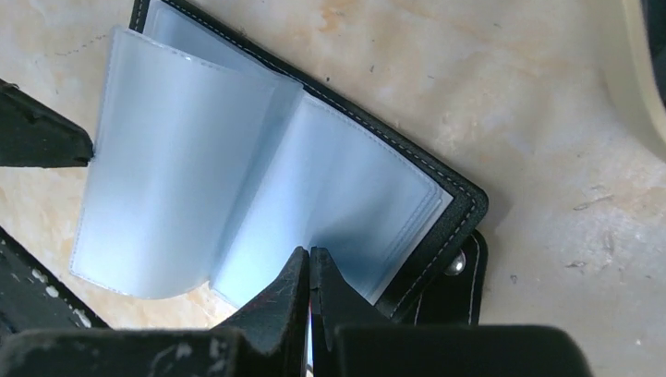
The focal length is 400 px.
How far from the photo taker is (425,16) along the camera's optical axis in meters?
0.124

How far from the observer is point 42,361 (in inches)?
1.22

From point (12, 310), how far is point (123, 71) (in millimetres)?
264

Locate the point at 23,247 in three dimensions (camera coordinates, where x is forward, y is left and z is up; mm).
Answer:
(264, 212, -40)

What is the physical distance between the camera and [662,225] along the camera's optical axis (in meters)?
0.107

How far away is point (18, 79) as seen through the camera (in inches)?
8.85

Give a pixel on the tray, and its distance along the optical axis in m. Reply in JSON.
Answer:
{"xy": [661, 114], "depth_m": 0.068}

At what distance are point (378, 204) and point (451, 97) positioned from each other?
1.61 inches

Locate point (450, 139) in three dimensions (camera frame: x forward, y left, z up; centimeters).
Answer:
(12.7, -3.7, 1.6)

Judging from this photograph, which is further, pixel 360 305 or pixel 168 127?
pixel 168 127

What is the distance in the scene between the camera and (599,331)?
11.8cm

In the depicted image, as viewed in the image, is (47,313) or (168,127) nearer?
(168,127)

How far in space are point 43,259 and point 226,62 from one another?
202 mm

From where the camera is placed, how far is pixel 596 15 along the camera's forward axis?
0.105 m

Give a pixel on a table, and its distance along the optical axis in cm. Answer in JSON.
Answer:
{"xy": [532, 280], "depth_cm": 12.4}

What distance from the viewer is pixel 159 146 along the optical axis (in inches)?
4.97

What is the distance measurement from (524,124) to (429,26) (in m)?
0.041

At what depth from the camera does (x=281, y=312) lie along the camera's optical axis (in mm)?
85

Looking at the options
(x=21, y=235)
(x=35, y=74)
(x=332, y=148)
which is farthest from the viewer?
(x=21, y=235)

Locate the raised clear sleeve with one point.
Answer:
(172,160)
